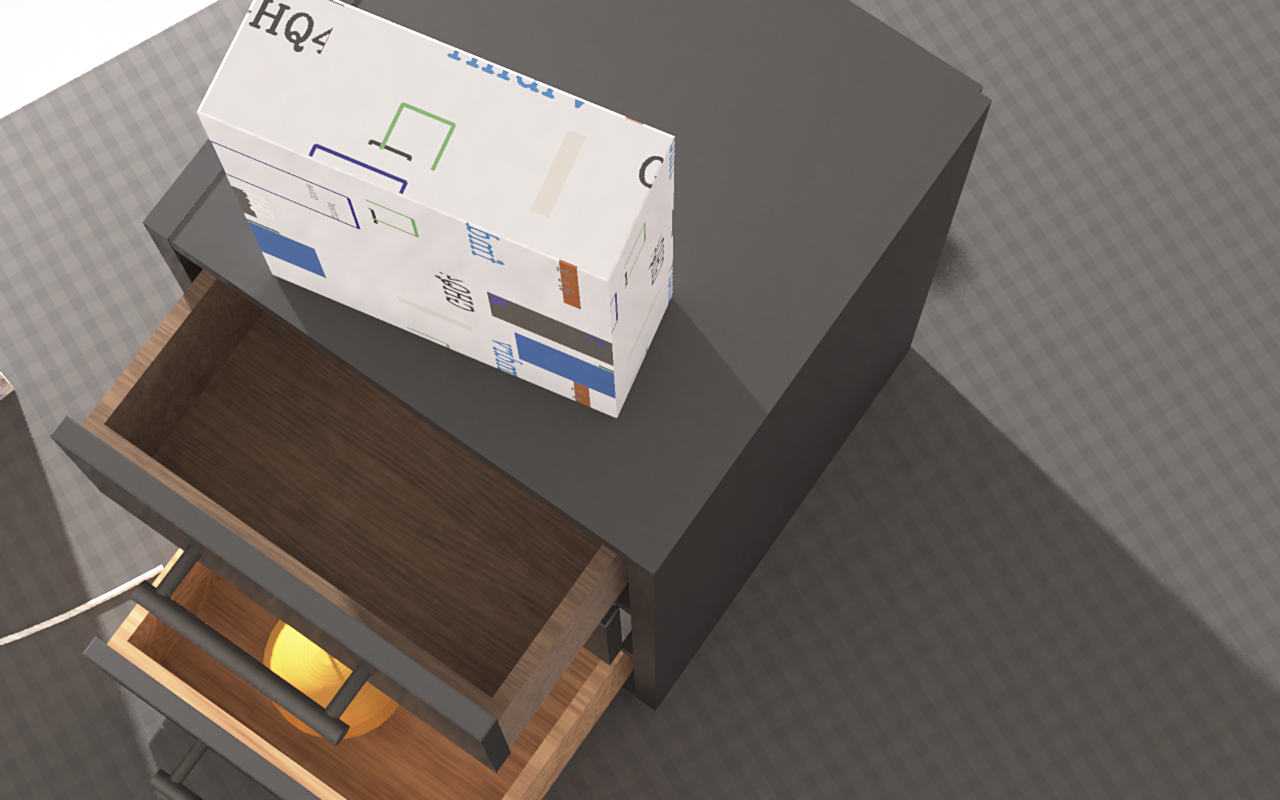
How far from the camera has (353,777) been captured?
152.2 cm

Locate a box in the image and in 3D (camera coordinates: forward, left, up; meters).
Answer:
[448, 194], at (0.982, 0.071, 0.076)

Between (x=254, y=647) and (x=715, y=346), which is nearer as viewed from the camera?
(x=715, y=346)

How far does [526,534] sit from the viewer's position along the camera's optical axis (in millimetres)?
1287

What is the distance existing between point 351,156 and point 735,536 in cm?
43.2

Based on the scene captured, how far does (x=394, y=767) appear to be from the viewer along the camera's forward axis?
1.52m

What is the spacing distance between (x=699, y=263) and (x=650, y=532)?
12.5cm

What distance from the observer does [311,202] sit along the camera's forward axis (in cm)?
104.3

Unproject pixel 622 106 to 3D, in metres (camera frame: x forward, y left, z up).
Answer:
(1.205, 0.008, 0.133)

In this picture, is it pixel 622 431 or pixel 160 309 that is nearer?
pixel 622 431

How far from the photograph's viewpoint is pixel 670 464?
1.16 meters

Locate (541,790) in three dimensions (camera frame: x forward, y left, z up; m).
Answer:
(1.493, 0.055, -0.220)

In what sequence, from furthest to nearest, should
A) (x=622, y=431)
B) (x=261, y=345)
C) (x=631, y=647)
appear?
(x=631, y=647) → (x=261, y=345) → (x=622, y=431)

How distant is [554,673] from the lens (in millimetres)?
1244

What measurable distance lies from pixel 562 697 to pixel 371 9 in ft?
1.57

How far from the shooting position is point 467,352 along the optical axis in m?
1.17

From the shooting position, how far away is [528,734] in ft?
5.01

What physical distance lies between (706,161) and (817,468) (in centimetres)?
37.4
